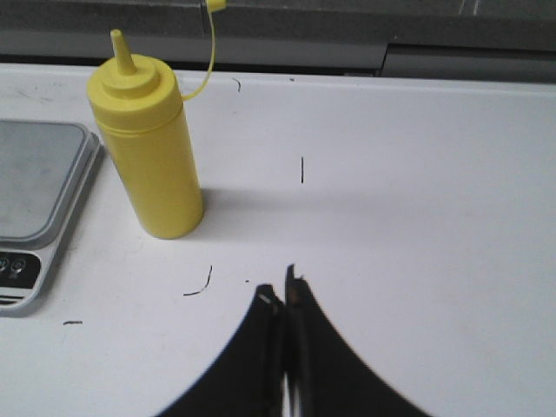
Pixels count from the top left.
In the photo, is the scale at (47, 158) right or left of the bottle? Format: JSON

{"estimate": "left"}

Seen from the camera, does the scale at (47, 158) appear farther or closer than the bottle? Format: JSON

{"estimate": "farther"}

Estimate the width of the bottle: is it below 2.3 cm? Format: JSON

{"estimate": false}

